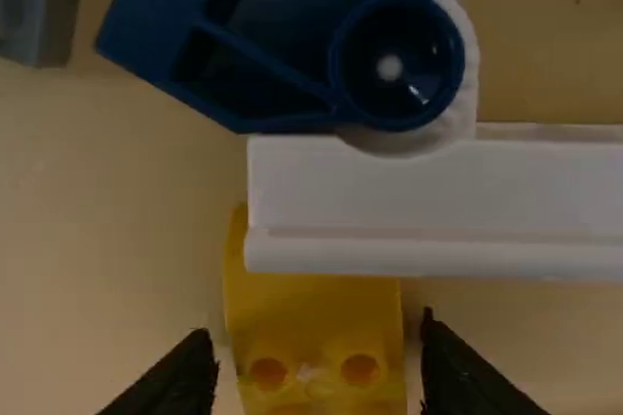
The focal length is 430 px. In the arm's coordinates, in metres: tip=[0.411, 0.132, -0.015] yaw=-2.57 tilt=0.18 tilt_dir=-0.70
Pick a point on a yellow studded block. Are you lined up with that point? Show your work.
Yellow studded block: pixel (318, 347)
Going straight down, the gripper lands at: (318, 348)
Error right in the picture ≈ 0.000 m
Error up in the picture ≈ 0.012 m
Picture right, in the arm's axes = (cos(yaw), sin(yaw)) = (cos(-2.57), sin(-2.57)) = (-0.841, -0.541)
Picture up, in the arm's axes = (-sin(yaw), cos(yaw)) = (0.541, -0.841)
Move = error right × picture right + error up × picture up = 0.000 × (-0.841, -0.541) + 0.012 × (0.541, -0.841) = (0.006, -0.010) m
New position = tip + move = (0.411, 0.132) + (0.006, -0.010) = (0.417, 0.122) m
Length of the move = √(0.006² + (-0.010)²) = 0.012 m
Lined up (within 0.02 m)? 0.012 < 0.02, so yes
